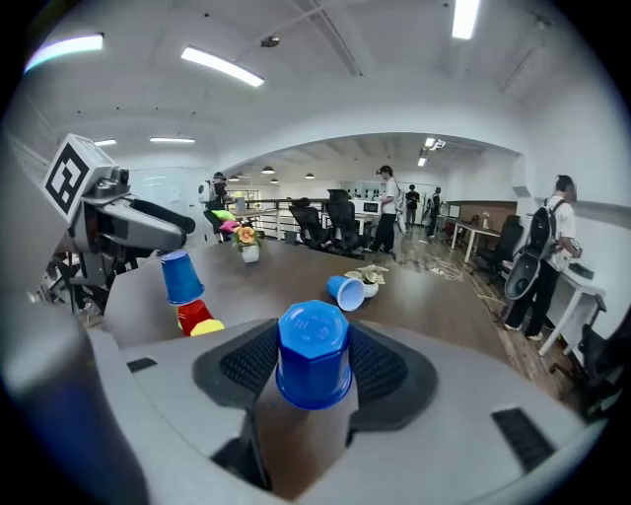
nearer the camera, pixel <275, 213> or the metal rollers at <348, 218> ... No metal rollers in view
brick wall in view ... Nope
pixel of the upturned blue cup ... <314, 339>
